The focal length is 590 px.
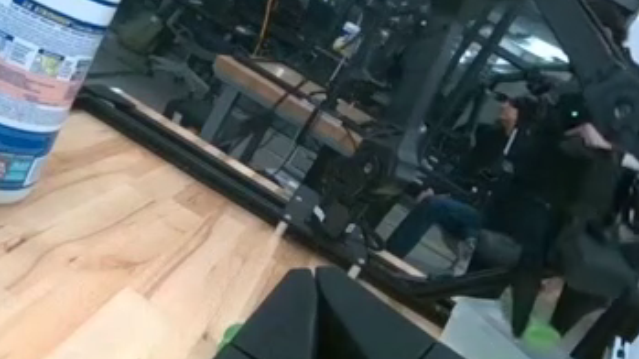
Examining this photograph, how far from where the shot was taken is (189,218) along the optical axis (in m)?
0.641

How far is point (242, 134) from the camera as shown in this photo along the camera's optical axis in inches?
84.75

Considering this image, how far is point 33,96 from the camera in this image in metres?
0.405

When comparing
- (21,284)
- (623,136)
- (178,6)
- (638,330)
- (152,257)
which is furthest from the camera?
(178,6)

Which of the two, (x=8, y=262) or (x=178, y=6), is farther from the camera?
(x=178, y=6)

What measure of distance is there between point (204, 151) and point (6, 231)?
1.390ft

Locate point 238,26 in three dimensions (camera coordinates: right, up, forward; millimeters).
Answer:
(-563, 1056, 4064)

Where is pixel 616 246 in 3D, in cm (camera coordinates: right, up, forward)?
(29.9, -6.8, 62.9)

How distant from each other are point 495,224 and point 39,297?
493 millimetres

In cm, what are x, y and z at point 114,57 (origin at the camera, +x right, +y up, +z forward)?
(-142.0, 84.2, 398.3)

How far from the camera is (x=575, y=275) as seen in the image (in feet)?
2.070

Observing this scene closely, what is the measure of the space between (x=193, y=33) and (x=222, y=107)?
201.9 centimetres

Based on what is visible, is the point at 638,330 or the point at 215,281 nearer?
the point at 215,281

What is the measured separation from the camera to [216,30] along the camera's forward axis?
3.945 meters

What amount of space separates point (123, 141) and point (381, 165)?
332mm

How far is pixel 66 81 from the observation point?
419mm

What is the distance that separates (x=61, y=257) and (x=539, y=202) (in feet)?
1.576

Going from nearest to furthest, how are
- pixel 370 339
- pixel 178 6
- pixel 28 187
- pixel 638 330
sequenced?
pixel 370 339, pixel 28 187, pixel 638 330, pixel 178 6

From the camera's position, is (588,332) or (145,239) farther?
(588,332)

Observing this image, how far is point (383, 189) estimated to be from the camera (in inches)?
29.89

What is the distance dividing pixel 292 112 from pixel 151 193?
1445mm

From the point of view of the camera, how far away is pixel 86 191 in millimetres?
563

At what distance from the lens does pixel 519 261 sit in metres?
0.662
